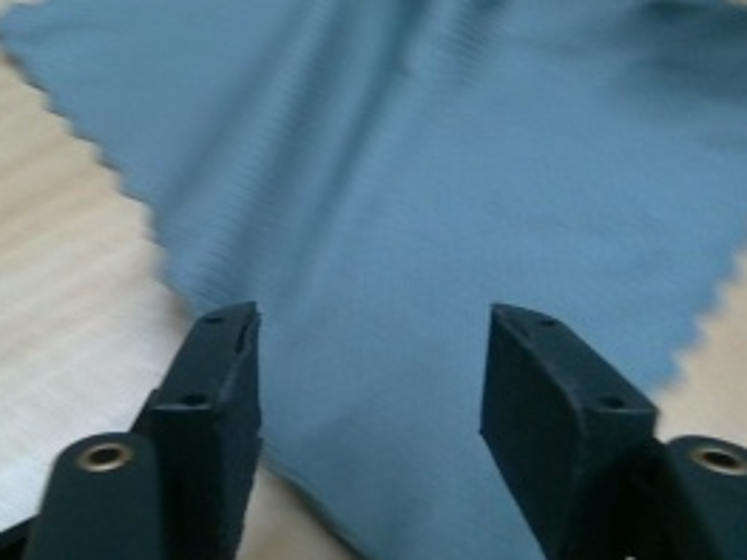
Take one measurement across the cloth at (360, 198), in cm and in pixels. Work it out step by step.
True size ~ 22.4 cm
Edge pixels: (5, 8), (674, 367)
Size in pixels = sqrt((674 - 5)**2 + (367 - 8)**2) = 759 px
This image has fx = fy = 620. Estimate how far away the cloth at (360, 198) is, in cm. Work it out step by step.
Distance = focal length * true size / size in pixels = 620 * 22.4 / 759 = 18.3 cm
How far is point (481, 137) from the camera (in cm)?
18.1
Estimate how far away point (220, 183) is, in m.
0.166
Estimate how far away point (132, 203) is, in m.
0.160
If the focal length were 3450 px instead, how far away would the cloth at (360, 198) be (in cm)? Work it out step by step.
Distance = focal length * true size / size in pixels = 3450 * 22.4 / 759 = 101.8 cm
